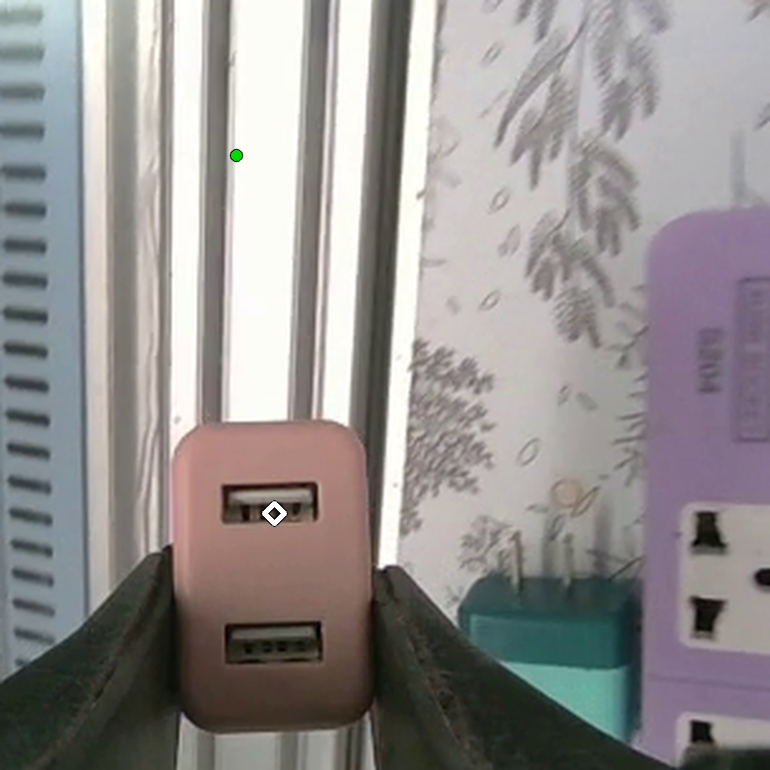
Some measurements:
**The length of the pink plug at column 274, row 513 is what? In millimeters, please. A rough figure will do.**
38

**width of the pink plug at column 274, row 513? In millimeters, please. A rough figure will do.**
25

